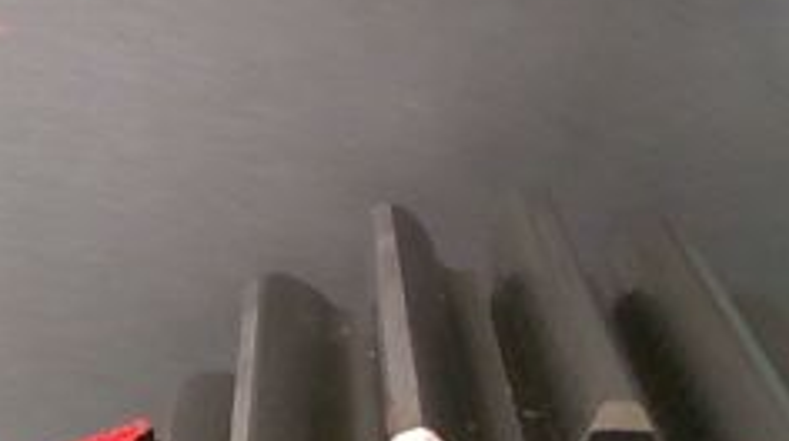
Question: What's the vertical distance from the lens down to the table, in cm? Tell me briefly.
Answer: It's 13 centimeters up.

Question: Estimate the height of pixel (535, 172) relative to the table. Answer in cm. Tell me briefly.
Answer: Its height is 0 centimeters.

